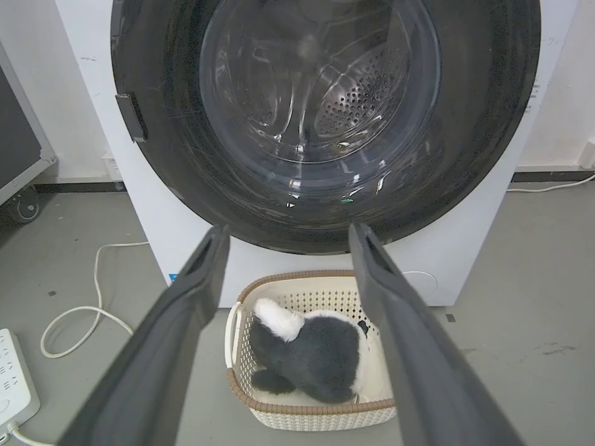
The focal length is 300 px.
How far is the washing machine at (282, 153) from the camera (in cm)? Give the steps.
Physical size ≈ 59.5 cm
Edge pixels: (112, 153), (520, 153)
Size in the image = 520 - 112 = 408 px
Depth = focal length · physical size / size in the image = 300 · 59.5 / 408 = 43.8 cm
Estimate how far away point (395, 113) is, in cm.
43.0
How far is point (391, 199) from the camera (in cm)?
43.7
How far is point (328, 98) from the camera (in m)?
0.43
